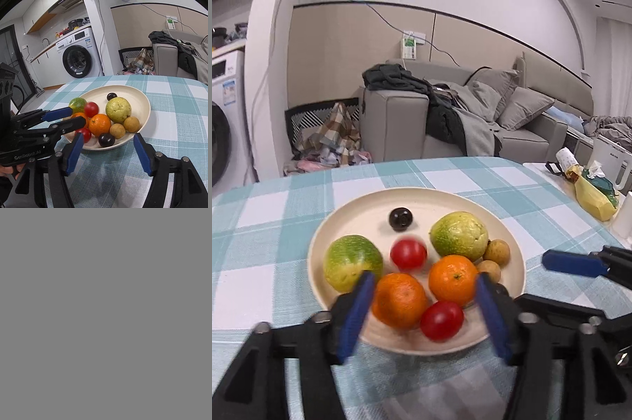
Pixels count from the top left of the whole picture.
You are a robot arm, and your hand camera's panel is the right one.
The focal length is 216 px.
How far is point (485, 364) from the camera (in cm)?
13.0
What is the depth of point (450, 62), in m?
1.348
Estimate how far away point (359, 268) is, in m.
0.136
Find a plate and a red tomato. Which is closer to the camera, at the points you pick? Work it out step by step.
Plate: pixel (515, 255), depth ≈ 19.3 cm
Red tomato: pixel (408, 254), depth ≈ 16.9 cm
Depths: 16.9 < 19.3
Closer: red tomato
